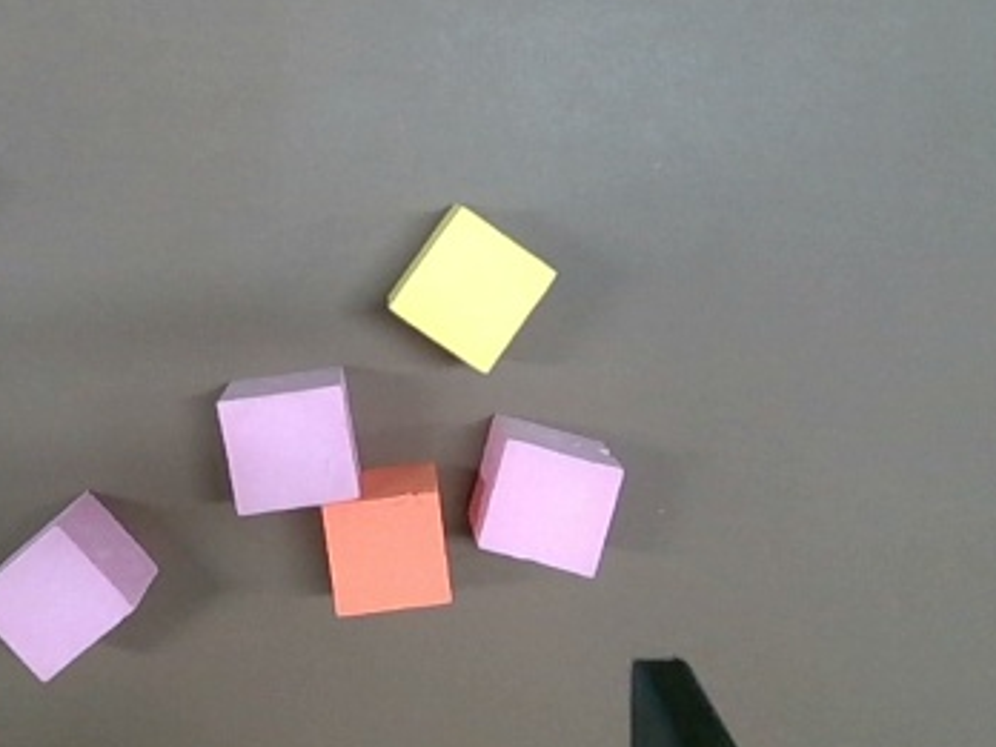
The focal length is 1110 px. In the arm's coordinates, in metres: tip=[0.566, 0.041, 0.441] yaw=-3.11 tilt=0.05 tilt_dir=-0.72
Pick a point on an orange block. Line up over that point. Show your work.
Orange block: at (384, 539)
Where the gripper would land: (382, 314)
Gap right in the image: about 0.003 m
Gap up in the image: about -0.107 m
Image right, in the arm's axes = (cos(yaw), sin(yaw)) = (cos(-3.11), sin(-3.11)) = (-1.000, -0.032)
Image up, in the arm's axes = (-sin(yaw), cos(yaw)) = (0.032, -1.000)
Move = gap right * image right + gap up * image up = 0.003 * (-1.000, -0.032) + (-0.107) * (0.032, -1.000) = (-0.006, 0.107) m
Target = tip + move = (0.566, 0.041) + (-0.006, 0.107) = (0.560, 0.148) m
Distance to move = sqrt((-0.006)^2 + 0.107^2) = 0.107 m
Lined up before the move (within 0.02 m)? 0.107 >= 0.02, so no
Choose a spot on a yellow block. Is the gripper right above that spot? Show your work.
Yellow block: at (473, 284)
Where the gripper would land: (382, 314)
Gap right in the image: about 0.047 m
Gap up in the image: about 0.022 m
Image right, in the arm's axes = (cos(yaw), sin(yaw)) = (cos(-3.11), sin(-3.11)) = (-1.000, -0.032)
Image up, in the arm's axes = (-sin(yaw), cos(yaw)) = (0.032, -1.000)
Move = gap right * image right + gap up * image up = 0.047 * (-1.000, -0.032) + 0.022 * (0.032, -1.000) = (-0.046, -0.024) m
Target = tip + move = (0.566, 0.041) + (-0.046, -0.024) = (0.520, 0.017) m
Distance to move = sqrt((-0.046)^2 + (-0.024)^2) = 0.052 m
Lined up (within 0.02 m)? 0.052 >= 0.02, so no
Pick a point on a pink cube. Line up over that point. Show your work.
Pink cube: at (78, 576)
Where the gripper would land: (382, 314)
Gap right in the image: about -0.154 m
Gap up in the image: about -0.126 m
Image right, in the arm's axes = (cos(yaw), sin(yaw)) = (cos(-3.11), sin(-3.11)) = (-1.000, -0.032)
Image up, in the arm's axes = (-sin(yaw), cos(yaw)) = (0.032, -1.000)
Move = gap right * image right + gap up * image up = -0.154 * (-1.000, -0.032) + (-0.126) * (0.032, -1.000) = (0.150, 0.131) m
Target = tip + move = (0.566, 0.041) + (0.150, 0.131) = (0.716, 0.172) m
Distance to move = sqrt(0.150^2 + 0.131^2) = 0.199 m
Lined up before the move (within 0.02 m)? 0.199 >= 0.02, so no
